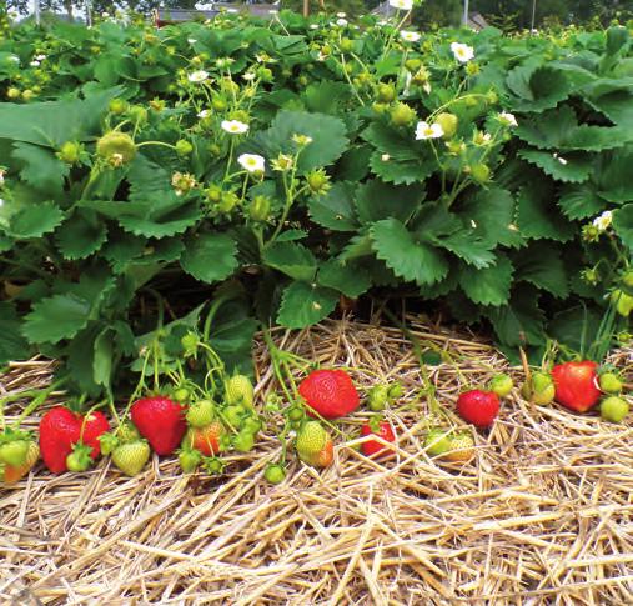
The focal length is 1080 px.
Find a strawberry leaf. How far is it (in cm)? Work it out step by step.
Pixel: (407, 253)
Endpoints: (372, 228), (442, 278)
Size in pixels = √((442 − 372)² + (278 − 228)²) = 86 px
Physical size ≈ 6.1 cm
Depth = focal length × physical size ÷ size in pixels = 1080 × 6.1 ÷ 86 = 76.6 cm
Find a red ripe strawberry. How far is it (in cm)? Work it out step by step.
Pixel: (69, 435)
Endpoints: (41, 450), (105, 416)
Size in pixels = √((105 − 41)² + (450 − 416)²) = 72 px
Physical size ≈ 4.8 cm
Depth = focal length × physical size ÷ size in pixels = 1080 × 4.8 ÷ 72 = 72.0 cm
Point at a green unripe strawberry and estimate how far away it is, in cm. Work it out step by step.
Pixel: (314, 445)
Endpoints: (306, 422), (323, 466)
Size in pixels = √((323 − 306)² + (466 − 422)²) = 47 px
Physical size ≈ 3.1 cm
Depth = focal length × physical size ÷ size in pixels = 1080 × 3.1 ÷ 47 = 71.2 cm
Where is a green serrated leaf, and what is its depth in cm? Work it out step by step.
Pixel: (307, 126)
Endpoints: (244, 144), (346, 139)
Size in pixels = √((346 − 244)² + (144 − 139)²) = 102 px
Physical size ≈ 7.9 cm
Depth = focal length × physical size ÷ size in pixels = 1080 × 7.9 ÷ 102 = 83.6 cm
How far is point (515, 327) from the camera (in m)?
0.848
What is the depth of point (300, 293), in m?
0.795
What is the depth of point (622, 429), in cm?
79.2
